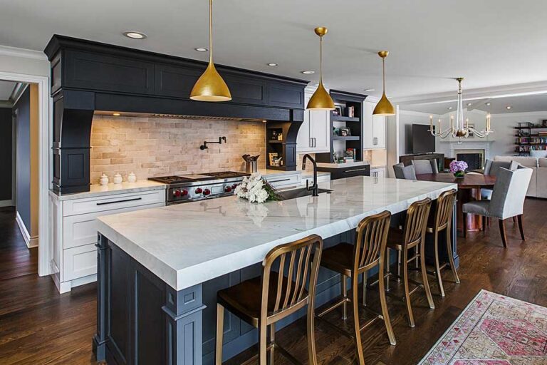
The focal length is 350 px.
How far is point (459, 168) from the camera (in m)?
5.555
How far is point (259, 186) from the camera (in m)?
2.689
